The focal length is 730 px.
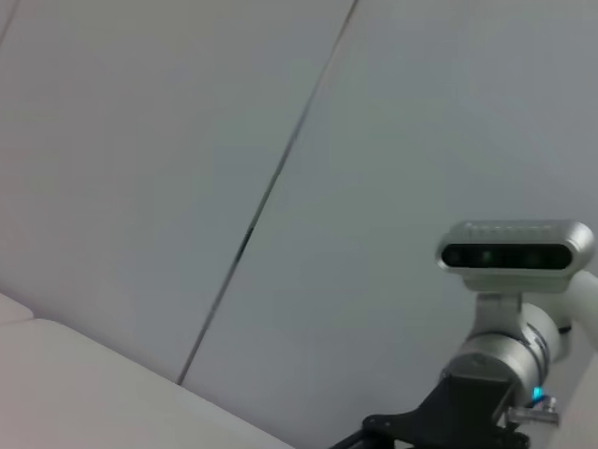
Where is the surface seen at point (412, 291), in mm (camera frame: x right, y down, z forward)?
(126, 74, 813)

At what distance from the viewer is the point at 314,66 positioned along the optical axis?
2.756 feet

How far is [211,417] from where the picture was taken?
0.800 m

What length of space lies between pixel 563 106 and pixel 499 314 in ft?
1.192

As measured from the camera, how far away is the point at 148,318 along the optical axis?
34.28 inches

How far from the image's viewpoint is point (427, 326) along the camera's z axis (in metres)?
0.811

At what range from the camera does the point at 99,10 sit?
2.916 ft

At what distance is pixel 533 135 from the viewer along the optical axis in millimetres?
789

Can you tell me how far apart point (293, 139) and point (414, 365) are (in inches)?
11.33

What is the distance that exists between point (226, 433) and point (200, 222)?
0.799 ft

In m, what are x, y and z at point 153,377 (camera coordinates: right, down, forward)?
(-0.167, 0.176, 0.841)

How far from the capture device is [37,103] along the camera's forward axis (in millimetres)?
900

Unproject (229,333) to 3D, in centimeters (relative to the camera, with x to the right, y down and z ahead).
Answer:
(-8.1, 12.7, 85.2)

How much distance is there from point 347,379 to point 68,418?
31.8 cm

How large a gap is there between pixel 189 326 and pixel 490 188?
0.375m

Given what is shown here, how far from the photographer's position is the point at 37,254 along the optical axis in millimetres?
896

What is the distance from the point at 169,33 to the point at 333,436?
0.505 metres

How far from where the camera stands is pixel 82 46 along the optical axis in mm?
892
